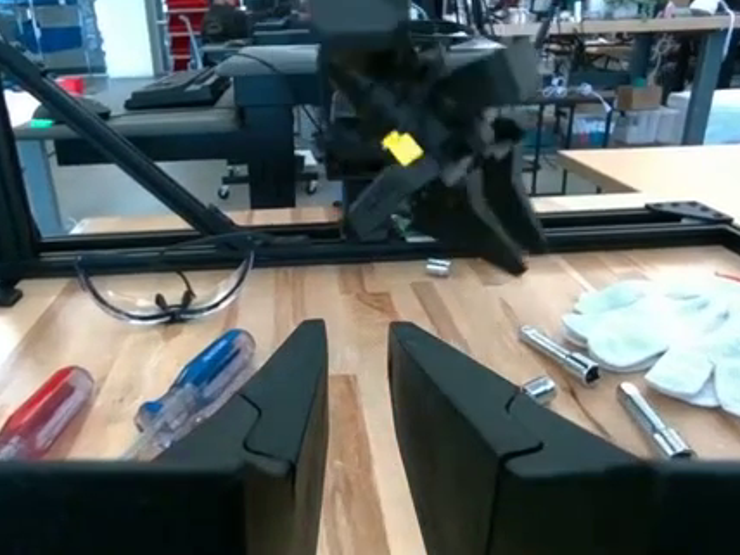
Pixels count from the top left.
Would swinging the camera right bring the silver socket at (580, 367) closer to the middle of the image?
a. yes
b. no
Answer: a
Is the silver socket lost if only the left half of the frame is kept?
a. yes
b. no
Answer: a
